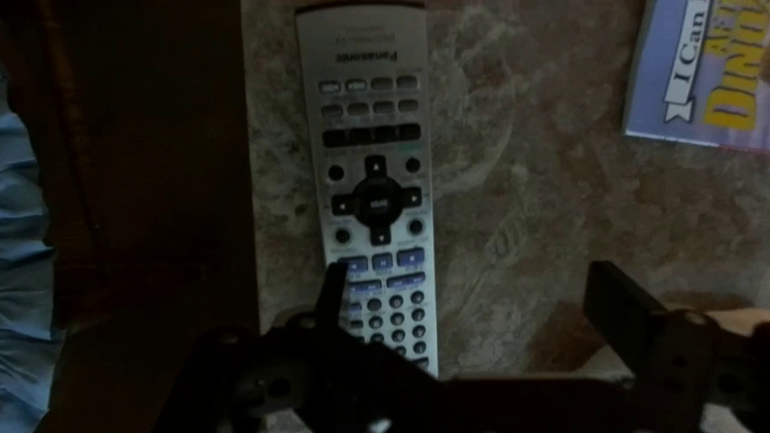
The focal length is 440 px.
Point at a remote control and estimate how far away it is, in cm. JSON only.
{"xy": [362, 39], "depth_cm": 15.6}
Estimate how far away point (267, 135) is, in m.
0.191
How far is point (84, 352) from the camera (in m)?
0.739
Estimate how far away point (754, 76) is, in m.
0.224
